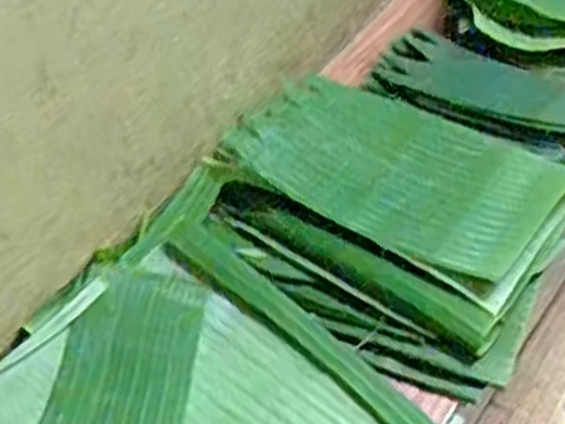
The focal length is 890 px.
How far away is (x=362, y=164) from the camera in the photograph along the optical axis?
821mm

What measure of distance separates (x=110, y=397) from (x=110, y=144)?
0.193 m

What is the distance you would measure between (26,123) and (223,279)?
0.211 m

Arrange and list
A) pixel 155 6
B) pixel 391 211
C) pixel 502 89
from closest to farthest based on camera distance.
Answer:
pixel 155 6
pixel 391 211
pixel 502 89

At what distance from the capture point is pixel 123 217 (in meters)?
0.749

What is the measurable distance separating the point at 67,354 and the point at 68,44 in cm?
22.4

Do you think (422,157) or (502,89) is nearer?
(422,157)

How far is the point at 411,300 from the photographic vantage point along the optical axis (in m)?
0.724

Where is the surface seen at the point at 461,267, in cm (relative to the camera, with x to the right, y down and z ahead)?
(14.7, 4.6, 72.3)

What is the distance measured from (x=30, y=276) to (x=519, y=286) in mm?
395

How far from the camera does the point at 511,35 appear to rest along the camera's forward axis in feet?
3.287

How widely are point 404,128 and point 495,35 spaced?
0.218 metres

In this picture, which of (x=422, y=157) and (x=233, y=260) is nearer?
(x=233, y=260)

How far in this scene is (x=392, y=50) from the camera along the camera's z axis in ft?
3.199

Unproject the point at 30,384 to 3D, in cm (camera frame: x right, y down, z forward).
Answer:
(-17.7, 12.2, 64.3)

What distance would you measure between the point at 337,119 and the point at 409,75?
144 millimetres

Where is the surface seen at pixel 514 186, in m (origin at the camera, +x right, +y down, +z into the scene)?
(0.213, -0.024, 0.810)

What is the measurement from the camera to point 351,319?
0.722 metres

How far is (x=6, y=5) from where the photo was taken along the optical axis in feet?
1.789

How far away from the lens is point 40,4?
569 millimetres

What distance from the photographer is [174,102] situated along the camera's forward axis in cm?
76.3

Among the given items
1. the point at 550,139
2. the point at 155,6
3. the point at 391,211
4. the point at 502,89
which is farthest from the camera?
the point at 502,89

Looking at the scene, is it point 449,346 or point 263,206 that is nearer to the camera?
point 449,346
